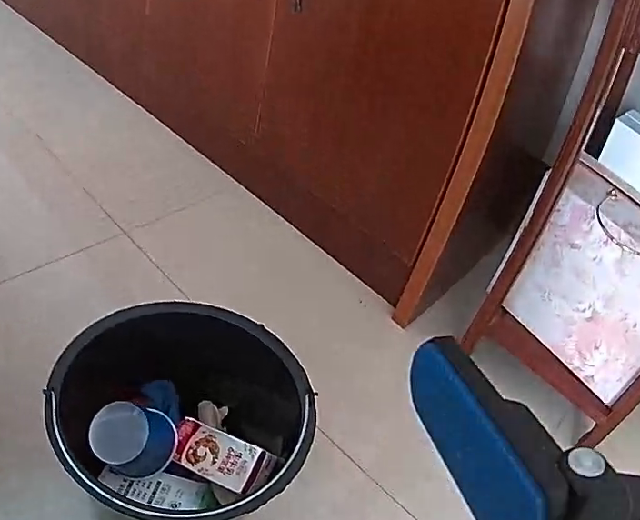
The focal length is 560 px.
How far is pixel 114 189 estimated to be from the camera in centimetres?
104.5

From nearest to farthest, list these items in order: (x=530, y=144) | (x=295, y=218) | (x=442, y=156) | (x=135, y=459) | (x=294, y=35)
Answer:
(x=135, y=459), (x=442, y=156), (x=294, y=35), (x=530, y=144), (x=295, y=218)

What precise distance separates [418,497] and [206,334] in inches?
15.57

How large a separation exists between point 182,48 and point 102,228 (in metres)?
0.419

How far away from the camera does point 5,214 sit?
91.8 cm

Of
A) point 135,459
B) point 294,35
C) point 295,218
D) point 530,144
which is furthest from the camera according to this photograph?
point 295,218

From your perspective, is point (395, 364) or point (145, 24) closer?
point (395, 364)

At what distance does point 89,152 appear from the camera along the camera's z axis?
1111mm

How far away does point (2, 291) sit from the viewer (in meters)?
0.791

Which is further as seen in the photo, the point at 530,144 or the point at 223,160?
the point at 223,160

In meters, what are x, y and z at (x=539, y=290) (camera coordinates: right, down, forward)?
(0.345, 0.055, 0.825)

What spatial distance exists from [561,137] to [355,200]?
48.4 cm

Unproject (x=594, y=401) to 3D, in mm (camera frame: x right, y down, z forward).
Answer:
(442, 230, 790)

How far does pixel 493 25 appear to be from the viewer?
0.641 m

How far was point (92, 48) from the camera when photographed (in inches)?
52.64

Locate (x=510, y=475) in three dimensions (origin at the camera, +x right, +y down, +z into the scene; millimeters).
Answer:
(32, 35, 83)

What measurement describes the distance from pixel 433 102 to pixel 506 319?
36.6cm

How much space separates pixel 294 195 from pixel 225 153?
0.201 m

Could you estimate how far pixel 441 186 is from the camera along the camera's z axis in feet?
2.634

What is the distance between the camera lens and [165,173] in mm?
1115

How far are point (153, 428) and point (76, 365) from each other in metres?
0.101

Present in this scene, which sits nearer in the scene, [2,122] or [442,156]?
[442,156]

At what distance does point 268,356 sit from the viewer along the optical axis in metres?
0.566
